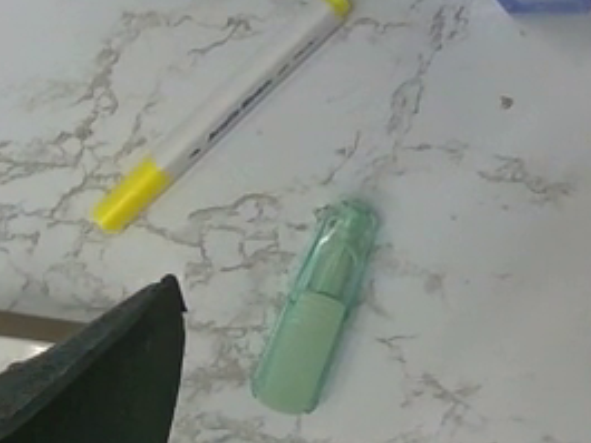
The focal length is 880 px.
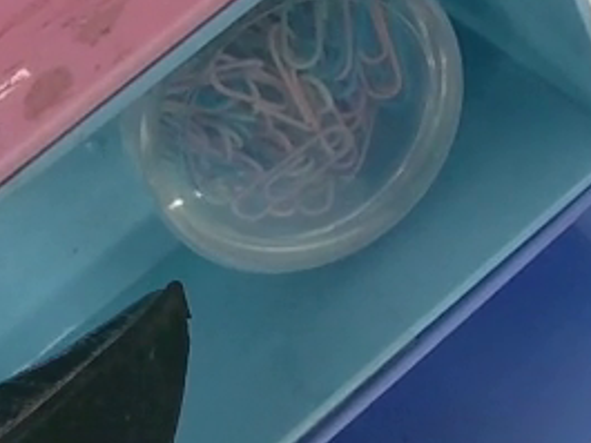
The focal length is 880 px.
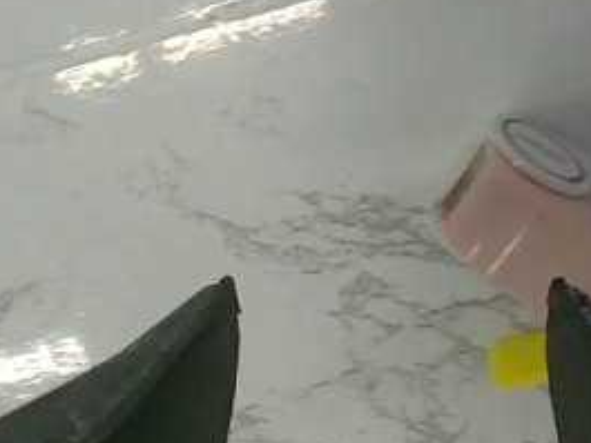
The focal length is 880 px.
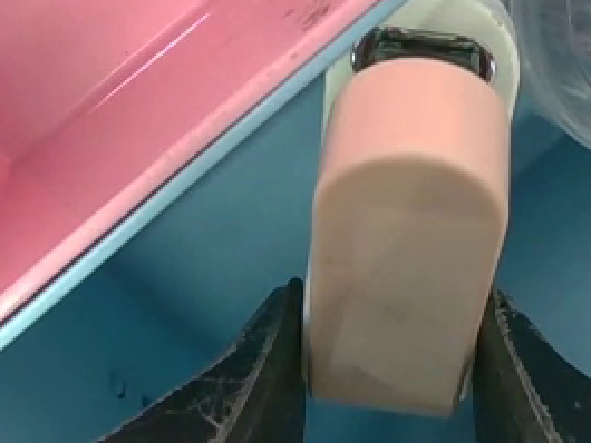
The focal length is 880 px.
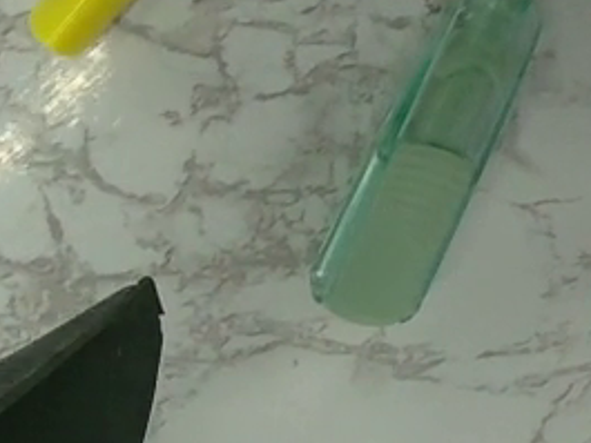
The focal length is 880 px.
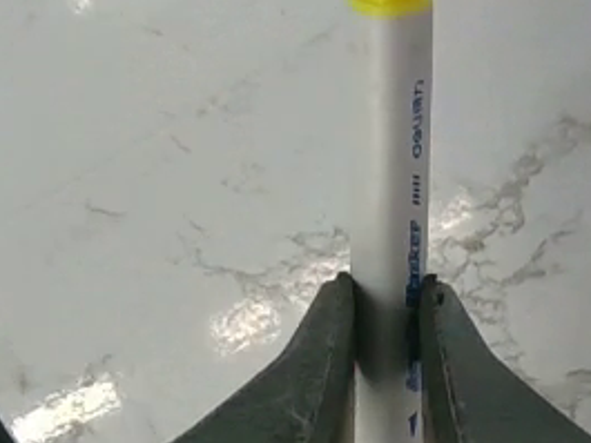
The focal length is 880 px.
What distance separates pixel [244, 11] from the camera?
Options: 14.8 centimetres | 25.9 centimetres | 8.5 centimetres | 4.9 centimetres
25.9 centimetres
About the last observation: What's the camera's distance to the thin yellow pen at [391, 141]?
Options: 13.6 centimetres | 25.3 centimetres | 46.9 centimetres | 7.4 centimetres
13.6 centimetres
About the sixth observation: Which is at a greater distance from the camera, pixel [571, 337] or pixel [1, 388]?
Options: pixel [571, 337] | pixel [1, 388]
pixel [1, 388]
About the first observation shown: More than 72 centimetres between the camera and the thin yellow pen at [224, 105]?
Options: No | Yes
No
